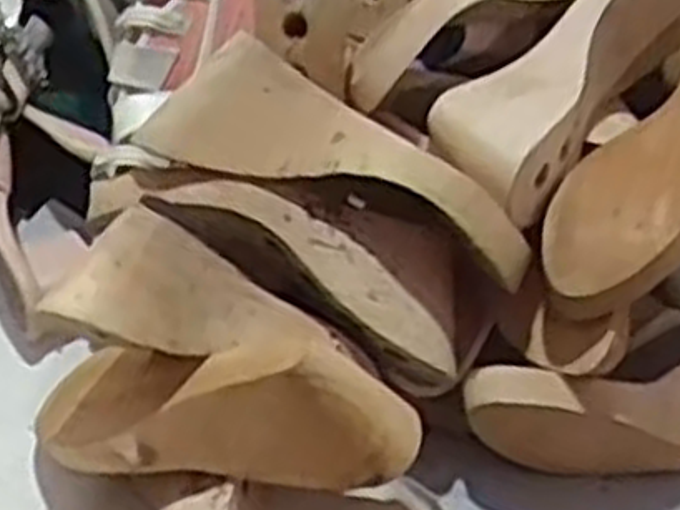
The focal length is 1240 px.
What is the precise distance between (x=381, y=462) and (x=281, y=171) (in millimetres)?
168

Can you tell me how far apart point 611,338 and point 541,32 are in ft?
0.701

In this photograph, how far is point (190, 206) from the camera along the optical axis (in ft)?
2.233

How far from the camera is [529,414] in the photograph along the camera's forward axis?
704 mm

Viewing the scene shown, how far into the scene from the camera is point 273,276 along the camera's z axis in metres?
0.703

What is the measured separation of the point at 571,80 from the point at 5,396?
398mm

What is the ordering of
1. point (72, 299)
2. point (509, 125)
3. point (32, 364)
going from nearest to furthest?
point (72, 299) → point (509, 125) → point (32, 364)

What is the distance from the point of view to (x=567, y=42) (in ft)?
2.455

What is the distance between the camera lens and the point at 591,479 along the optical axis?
0.745 metres

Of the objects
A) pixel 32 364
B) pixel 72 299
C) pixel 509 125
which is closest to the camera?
pixel 72 299

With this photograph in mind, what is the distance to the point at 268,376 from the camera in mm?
630

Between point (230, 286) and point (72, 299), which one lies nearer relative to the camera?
point (72, 299)

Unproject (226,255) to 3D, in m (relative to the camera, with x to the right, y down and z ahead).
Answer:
(-0.064, 0.000, 0.698)

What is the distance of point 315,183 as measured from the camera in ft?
2.292

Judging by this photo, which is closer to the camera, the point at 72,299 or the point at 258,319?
the point at 72,299

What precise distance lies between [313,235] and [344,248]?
1.9 cm

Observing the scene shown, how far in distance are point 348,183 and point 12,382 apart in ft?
0.866

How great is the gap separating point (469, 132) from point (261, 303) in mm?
151

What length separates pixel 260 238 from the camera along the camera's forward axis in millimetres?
690

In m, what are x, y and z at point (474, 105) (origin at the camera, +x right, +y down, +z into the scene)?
(0.075, -0.083, 0.697)

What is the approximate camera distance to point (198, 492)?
678 mm

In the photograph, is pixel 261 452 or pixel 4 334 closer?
pixel 261 452

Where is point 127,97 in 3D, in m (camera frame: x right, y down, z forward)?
(-0.133, -0.099, 0.767)
